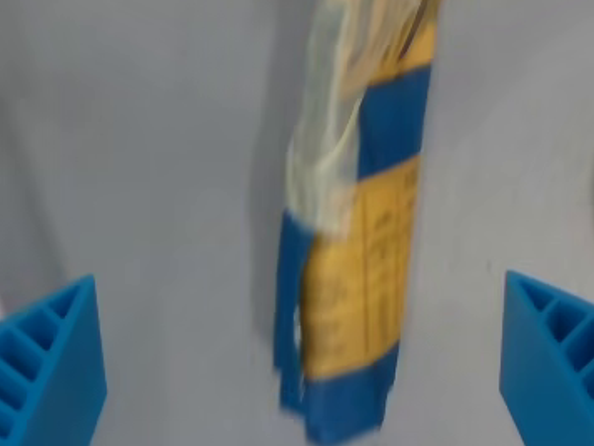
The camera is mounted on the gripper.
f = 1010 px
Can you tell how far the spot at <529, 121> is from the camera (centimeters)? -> 27.1 cm
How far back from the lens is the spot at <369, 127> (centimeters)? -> 24.1 cm
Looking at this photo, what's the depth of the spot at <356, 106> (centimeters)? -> 23.7 cm
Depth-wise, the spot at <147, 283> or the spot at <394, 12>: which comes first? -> the spot at <394, 12>
